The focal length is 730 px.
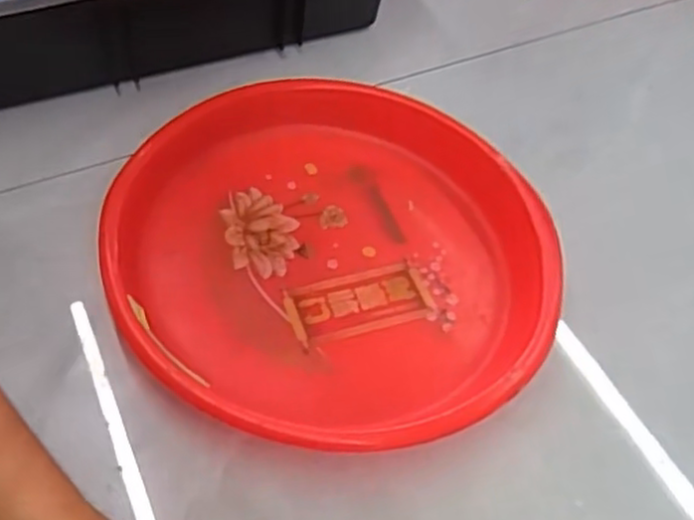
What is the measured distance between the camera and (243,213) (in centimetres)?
46.1

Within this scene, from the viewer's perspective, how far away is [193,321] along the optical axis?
0.421 metres

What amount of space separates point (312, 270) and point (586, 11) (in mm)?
348

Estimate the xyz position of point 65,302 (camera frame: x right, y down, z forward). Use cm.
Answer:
(-16.8, 2.6, 41.7)

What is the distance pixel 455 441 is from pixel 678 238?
0.208 metres

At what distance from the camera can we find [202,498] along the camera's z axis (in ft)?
1.196

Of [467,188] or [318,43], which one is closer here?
[467,188]

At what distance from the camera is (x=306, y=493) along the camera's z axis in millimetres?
376

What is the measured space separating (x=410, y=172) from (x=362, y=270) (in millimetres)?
80

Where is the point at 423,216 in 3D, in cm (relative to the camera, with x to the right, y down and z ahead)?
(4.5, -2.8, 47.9)

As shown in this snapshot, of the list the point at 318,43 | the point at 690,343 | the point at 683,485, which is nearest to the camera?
the point at 683,485

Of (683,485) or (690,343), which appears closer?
(683,485)

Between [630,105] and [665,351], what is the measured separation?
19.8cm

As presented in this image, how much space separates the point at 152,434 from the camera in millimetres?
370

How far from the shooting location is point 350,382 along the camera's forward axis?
0.412 metres

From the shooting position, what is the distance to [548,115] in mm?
550

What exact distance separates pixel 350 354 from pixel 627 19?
15.34 inches

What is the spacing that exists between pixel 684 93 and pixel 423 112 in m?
0.208

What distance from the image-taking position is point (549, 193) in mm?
502

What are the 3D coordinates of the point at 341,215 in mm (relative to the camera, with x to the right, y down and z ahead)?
(-6, -29, 472)

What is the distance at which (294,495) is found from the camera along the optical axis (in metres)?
0.374

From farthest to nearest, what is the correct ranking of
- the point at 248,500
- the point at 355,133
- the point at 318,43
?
the point at 318,43, the point at 355,133, the point at 248,500
